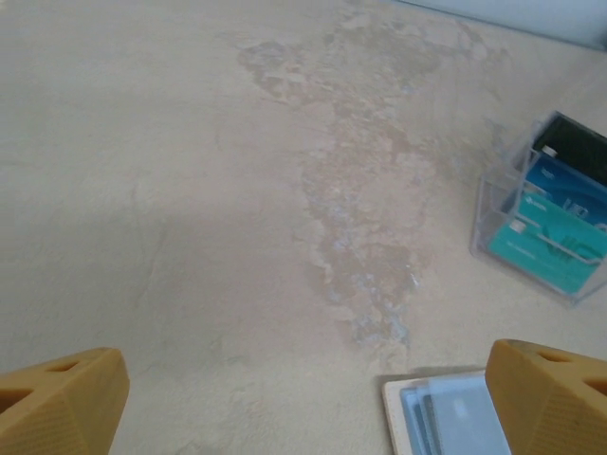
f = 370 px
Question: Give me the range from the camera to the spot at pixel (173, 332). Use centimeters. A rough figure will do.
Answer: Approximately 21cm.

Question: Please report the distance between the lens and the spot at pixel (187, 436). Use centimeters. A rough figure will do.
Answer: Roughly 19cm from the viewpoint.

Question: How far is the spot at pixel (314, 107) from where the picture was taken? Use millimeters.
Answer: Depth: 335mm.

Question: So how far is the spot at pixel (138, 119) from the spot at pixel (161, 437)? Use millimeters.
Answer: I'd say 211mm.

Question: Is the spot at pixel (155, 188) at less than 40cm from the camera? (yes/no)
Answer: Yes

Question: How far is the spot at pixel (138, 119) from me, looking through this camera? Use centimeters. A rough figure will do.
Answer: The spot at pixel (138, 119) sits about 27cm away.

